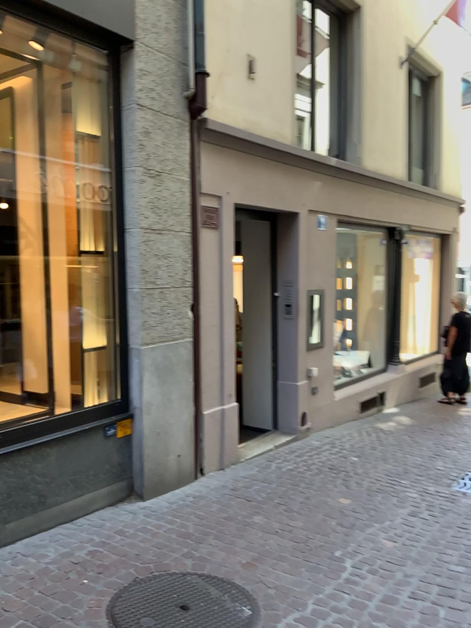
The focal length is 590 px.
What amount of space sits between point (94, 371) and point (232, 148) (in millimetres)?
2162

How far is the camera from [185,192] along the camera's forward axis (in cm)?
452

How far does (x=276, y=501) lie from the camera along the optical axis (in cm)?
427

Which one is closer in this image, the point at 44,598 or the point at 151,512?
the point at 44,598

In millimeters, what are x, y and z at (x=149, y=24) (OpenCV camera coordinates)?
(-609, -2048, 4156)

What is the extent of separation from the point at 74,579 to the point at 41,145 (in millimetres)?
3092

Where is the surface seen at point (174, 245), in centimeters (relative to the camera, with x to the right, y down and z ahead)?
(-46, -52, 443)

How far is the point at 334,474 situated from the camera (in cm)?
492

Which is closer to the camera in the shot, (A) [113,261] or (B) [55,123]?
(A) [113,261]

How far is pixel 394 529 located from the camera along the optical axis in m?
3.88

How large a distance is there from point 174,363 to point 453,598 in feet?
7.85

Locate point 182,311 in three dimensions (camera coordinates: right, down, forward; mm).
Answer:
(-406, -20, 4522)

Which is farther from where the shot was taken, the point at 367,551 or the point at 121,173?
the point at 121,173

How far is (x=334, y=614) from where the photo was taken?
9.27 ft

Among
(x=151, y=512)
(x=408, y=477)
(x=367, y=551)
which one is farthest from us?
(x=408, y=477)

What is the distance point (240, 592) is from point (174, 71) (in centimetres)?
354

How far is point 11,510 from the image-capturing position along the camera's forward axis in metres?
3.42

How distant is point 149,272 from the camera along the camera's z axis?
13.9 feet

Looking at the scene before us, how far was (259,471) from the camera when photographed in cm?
492

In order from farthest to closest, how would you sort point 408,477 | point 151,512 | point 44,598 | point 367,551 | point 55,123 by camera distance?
point 408,477
point 55,123
point 151,512
point 367,551
point 44,598

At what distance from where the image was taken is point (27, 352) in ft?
15.1

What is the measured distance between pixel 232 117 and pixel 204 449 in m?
2.73

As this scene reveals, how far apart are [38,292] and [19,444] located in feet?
4.69
